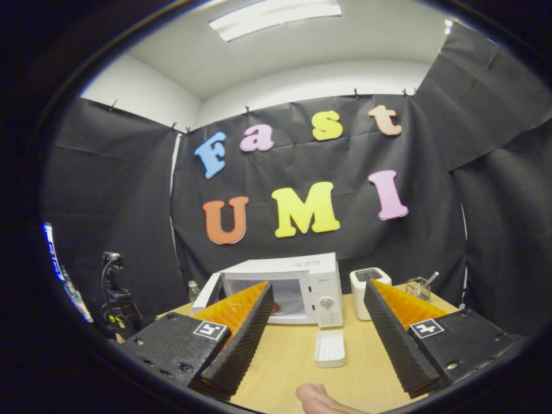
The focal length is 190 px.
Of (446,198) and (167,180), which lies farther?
(167,180)

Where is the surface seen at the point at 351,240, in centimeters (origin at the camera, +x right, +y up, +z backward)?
(38.4, -19.6, -88.0)

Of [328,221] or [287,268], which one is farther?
[328,221]

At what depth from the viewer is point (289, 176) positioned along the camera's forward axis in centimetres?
105.4

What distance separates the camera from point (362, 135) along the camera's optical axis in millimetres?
947

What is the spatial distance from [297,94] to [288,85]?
0.735 feet

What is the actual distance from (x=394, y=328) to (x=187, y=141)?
1.48m

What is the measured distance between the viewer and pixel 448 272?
60.0 centimetres

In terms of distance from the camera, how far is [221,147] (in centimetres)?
115.7

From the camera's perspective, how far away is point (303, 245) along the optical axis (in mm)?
959

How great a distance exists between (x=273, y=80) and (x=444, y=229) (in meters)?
2.23

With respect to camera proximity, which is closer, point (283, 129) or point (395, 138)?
point (395, 138)

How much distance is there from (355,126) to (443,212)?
789 mm

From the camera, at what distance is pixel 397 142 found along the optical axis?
0.85 meters

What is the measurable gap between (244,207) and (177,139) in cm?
80.0

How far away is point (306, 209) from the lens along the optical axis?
0.99 metres

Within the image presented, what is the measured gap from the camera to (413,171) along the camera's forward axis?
31.27 inches

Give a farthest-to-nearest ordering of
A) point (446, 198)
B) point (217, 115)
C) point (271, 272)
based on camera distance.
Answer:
point (217, 115)
point (446, 198)
point (271, 272)

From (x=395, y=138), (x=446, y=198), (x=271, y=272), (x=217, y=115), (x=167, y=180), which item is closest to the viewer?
(x=271, y=272)

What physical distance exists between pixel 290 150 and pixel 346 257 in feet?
2.56

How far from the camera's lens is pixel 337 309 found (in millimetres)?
451

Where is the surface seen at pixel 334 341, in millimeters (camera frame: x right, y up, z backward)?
(128, -398, -338)

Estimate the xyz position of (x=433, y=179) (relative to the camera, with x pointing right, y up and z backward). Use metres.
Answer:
(0.846, 0.185, -0.721)
